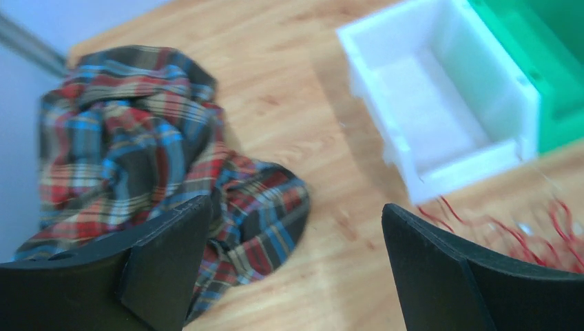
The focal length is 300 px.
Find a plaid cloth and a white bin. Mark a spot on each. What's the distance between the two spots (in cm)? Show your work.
Plaid cloth: pixel (136, 155), depth ≈ 29.1 cm
White bin: pixel (449, 94), depth ≈ 33.1 cm
Difference across the image ≈ 33.6 cm
Depth difference = 33.1 − 29.1 = 4.0 cm
Distance = √(difference across the image² + depth difference²) = √(33.6² + 4.0²) = 33.8 cm
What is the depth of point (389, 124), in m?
0.25
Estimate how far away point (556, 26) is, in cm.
32.1
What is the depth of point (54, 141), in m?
0.30
